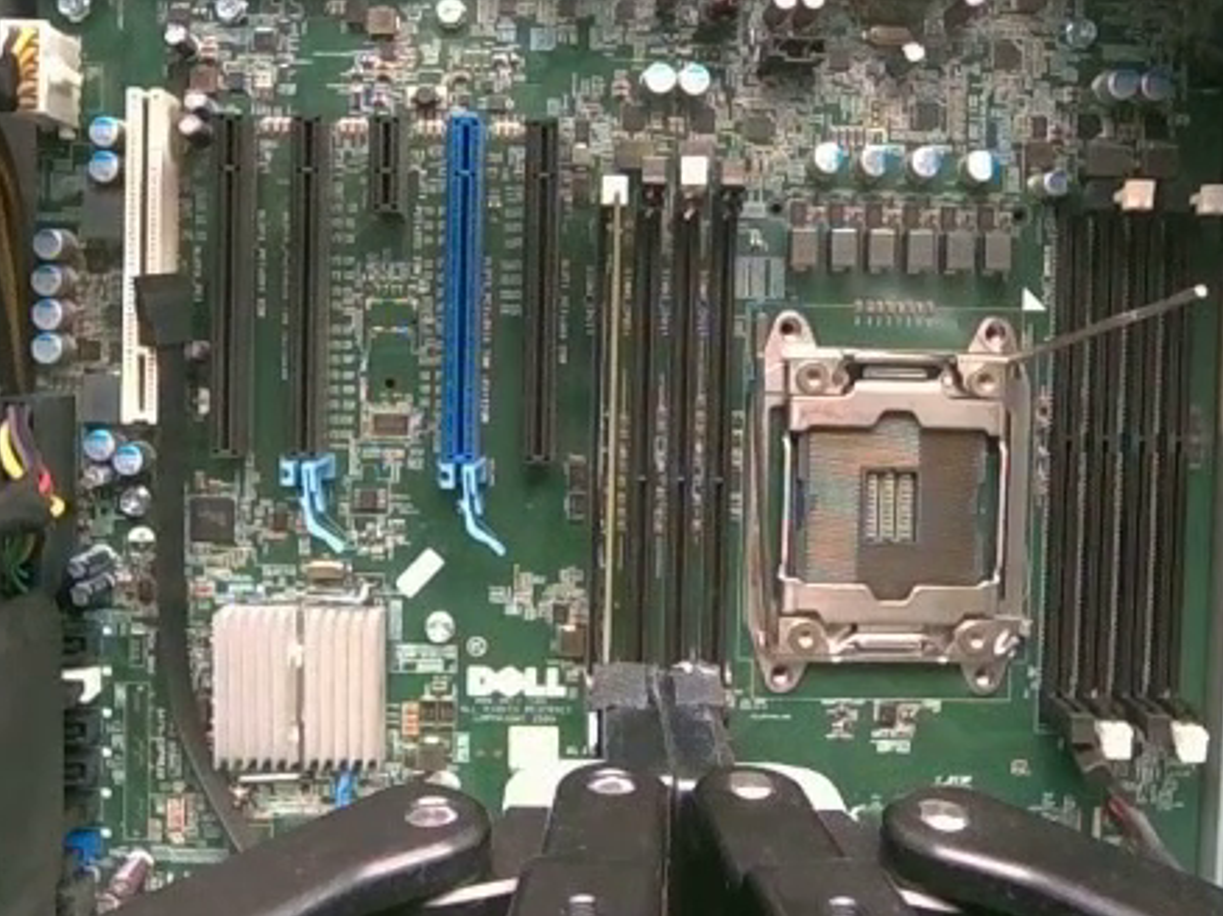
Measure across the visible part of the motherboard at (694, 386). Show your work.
Actual span ≈ 30.8 cm
Edges: (77, 402), (1214, 374)
Span in the image = √((1214 − 77)² + (402 − 374)²) = 1137 px
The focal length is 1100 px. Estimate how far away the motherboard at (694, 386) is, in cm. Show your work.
Depth = focal length × actual span / span in the image = 1100 × 30.8 / 1137 = 29.8 cm
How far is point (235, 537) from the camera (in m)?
0.295
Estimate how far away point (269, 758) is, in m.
0.289
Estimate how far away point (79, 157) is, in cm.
29.2
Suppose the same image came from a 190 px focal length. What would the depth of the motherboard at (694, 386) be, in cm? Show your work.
Depth = focal length × actual span / span in the image = 190 × 30.8 / 1137 = 5.1 cm
